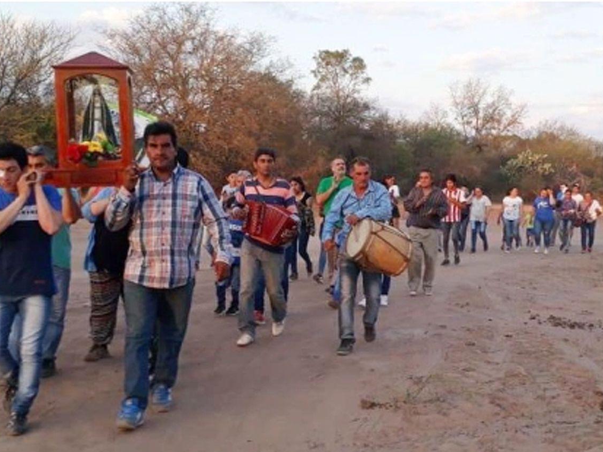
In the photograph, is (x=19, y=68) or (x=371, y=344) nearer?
(x=371, y=344)

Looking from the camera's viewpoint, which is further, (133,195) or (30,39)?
(30,39)

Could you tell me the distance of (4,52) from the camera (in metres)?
35.4

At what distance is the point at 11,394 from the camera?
595 cm

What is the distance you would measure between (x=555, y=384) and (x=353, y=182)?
328 centimetres

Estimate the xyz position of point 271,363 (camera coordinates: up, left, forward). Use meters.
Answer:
(-1.22, 0.26, 7.74)

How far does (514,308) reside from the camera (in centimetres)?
1138

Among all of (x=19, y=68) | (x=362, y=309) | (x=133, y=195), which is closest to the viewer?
(x=133, y=195)

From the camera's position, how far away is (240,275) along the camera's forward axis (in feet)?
28.2

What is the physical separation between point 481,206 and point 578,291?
7.73m

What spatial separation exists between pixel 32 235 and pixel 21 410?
3.74ft

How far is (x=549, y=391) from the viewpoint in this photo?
6.80 metres

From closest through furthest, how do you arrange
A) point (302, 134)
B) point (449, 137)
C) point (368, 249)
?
point (368, 249) → point (302, 134) → point (449, 137)

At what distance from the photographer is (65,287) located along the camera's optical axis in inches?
284

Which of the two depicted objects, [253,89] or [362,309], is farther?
[253,89]

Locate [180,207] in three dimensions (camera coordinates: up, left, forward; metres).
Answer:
(0.13, 0.82, 5.96)

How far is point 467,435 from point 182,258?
2.21 m

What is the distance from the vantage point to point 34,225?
572 centimetres

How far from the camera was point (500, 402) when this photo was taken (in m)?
6.45

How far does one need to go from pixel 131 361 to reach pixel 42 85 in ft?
107

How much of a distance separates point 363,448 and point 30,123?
31794mm

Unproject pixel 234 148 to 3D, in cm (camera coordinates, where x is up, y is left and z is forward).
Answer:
(332, 286, 3724)

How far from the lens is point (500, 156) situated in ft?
193
